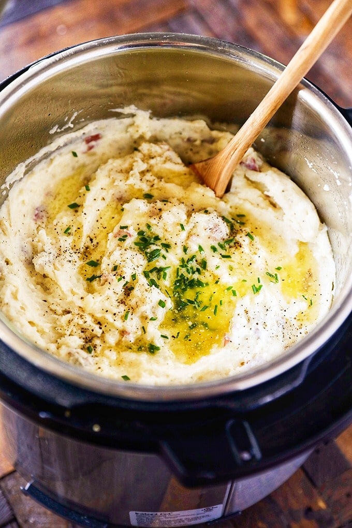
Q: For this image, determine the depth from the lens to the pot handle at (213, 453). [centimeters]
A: 52 cm
